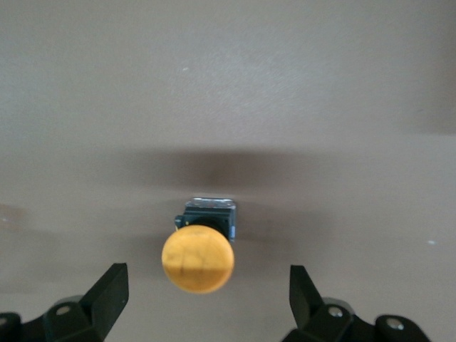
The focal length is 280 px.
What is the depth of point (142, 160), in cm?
21.7
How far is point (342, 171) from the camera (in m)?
0.214
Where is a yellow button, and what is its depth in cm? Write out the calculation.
Position in the image: (197, 254)
Opposite edges: (162, 259), (234, 259)
Size in the image = 234 - 162 = 72 px
Actual size ≈ 3.8 cm
Depth = focal length · actual size / size in the image = 280 · 3.8 / 72 = 14.8 cm
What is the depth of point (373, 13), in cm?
19.5
